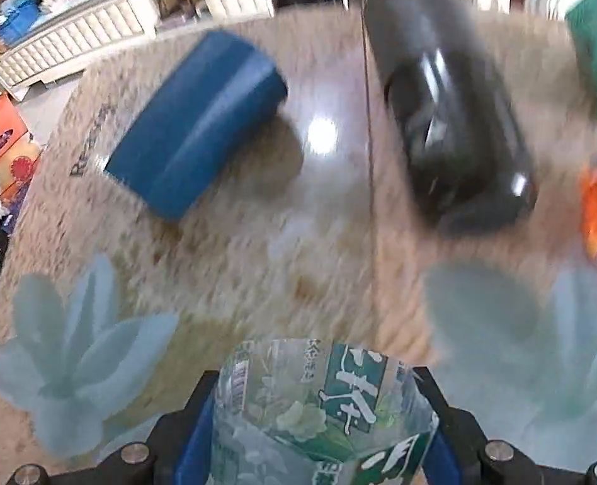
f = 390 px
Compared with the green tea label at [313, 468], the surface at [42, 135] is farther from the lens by 156.6 cm.
